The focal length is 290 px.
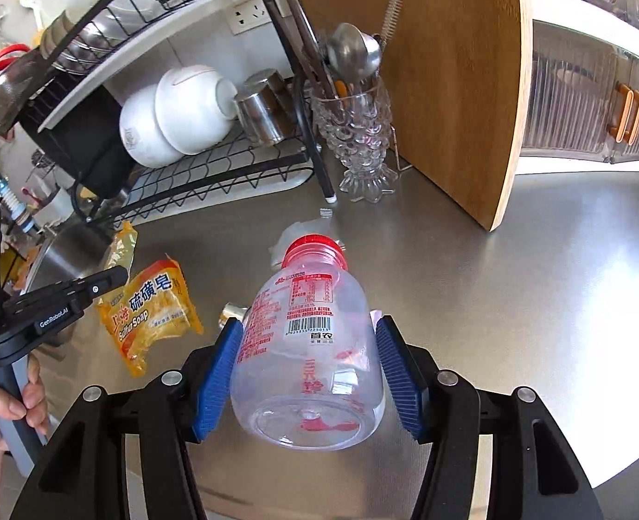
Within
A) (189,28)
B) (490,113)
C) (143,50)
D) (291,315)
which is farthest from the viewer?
(189,28)

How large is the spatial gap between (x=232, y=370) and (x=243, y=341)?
1.2 centimetres

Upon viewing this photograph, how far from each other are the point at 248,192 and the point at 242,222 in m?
0.04

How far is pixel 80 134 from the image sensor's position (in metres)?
0.34

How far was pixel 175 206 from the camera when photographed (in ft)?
1.18

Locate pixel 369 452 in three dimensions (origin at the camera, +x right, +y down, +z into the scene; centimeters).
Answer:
(3.9, 14.3, 17.5)

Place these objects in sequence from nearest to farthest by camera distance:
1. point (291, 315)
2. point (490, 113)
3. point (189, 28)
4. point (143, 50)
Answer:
point (291, 315), point (490, 113), point (143, 50), point (189, 28)

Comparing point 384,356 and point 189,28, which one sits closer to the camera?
point 384,356

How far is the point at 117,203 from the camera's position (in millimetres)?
449

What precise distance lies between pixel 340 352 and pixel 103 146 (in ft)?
1.88

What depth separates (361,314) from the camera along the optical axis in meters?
0.11

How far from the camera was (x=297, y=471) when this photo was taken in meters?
0.18

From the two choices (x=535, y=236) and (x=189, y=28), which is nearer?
(x=535, y=236)

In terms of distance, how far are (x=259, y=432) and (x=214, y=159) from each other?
0.39 meters

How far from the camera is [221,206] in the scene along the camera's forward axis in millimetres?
381

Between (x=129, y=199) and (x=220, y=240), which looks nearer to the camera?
(x=220, y=240)

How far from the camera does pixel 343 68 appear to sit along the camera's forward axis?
18.1 cm

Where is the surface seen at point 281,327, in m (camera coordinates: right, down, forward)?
(-0.013, 0.023, 0.096)

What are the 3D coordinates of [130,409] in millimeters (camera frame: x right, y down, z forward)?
(-54, 44, 61)

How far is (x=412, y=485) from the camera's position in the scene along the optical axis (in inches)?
5.94

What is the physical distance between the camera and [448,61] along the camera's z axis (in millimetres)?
163

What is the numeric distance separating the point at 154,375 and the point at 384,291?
0.26m

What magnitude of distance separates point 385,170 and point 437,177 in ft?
0.20
